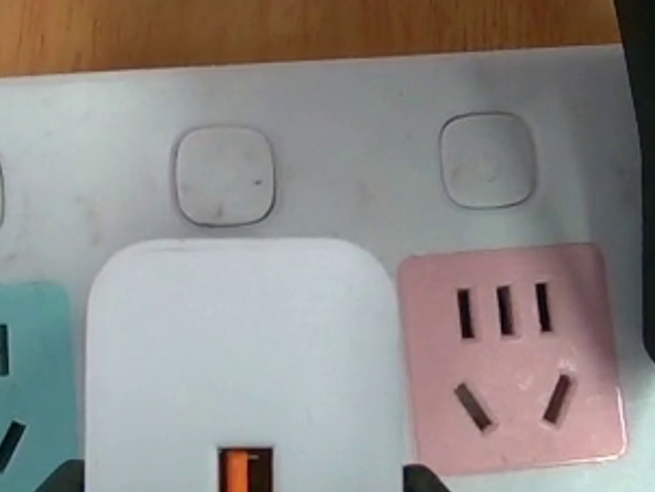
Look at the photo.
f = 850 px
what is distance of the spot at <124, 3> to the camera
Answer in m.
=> 0.163 metres
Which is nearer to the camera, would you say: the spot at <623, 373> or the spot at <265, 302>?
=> the spot at <265, 302>
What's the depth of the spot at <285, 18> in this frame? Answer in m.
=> 0.168 metres
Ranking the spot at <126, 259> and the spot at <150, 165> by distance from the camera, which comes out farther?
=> the spot at <150, 165>
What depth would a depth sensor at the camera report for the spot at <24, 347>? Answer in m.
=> 0.123 metres
